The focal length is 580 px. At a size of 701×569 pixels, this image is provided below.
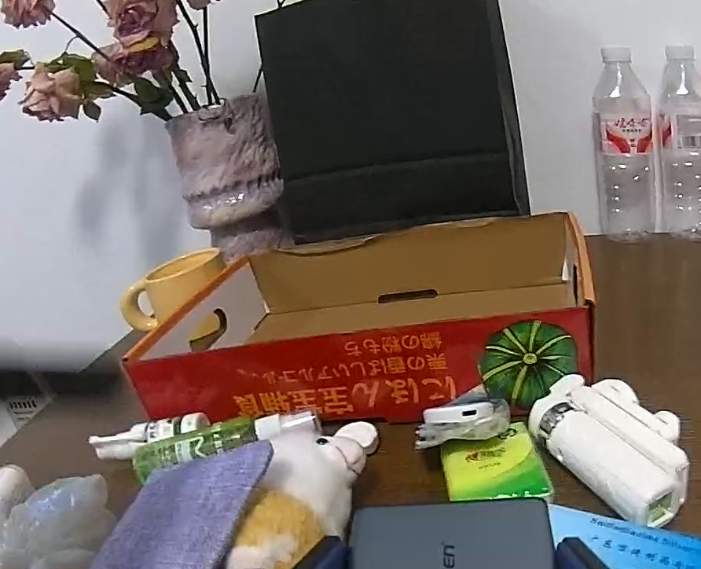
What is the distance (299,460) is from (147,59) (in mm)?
489

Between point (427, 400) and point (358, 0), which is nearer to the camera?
point (427, 400)

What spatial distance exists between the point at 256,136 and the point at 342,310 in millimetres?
254

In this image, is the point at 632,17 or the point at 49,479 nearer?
the point at 49,479

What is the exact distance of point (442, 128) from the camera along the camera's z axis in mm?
573

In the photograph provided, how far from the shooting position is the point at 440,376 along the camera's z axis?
346mm

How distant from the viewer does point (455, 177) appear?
587mm

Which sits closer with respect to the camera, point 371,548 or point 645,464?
point 371,548

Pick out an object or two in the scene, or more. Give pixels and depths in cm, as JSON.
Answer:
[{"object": "black paper bag", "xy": [390, 103], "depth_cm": 58.4}, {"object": "purple cloth", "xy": [177, 526], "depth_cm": 22.9}, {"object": "white bulb", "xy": [609, 448], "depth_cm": 25.3}, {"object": "open orange-red cardboard box", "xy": [357, 369], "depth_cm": 36.0}, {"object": "blue toothpaste tube", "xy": [688, 550], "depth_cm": 19.2}, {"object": "plush toy", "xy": [302, 495], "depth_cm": 24.4}]

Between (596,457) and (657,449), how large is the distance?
3.1 cm

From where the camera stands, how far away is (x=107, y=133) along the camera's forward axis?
0.867 meters

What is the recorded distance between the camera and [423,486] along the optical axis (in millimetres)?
306

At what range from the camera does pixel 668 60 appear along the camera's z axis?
54.6 cm

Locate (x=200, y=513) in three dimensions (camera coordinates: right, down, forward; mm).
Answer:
(-67, 93, 230)

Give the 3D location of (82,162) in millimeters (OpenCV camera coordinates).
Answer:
(-454, -222, 903)

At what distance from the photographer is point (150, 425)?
399mm

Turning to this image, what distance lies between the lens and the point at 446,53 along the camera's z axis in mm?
543

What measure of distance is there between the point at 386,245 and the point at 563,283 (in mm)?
172
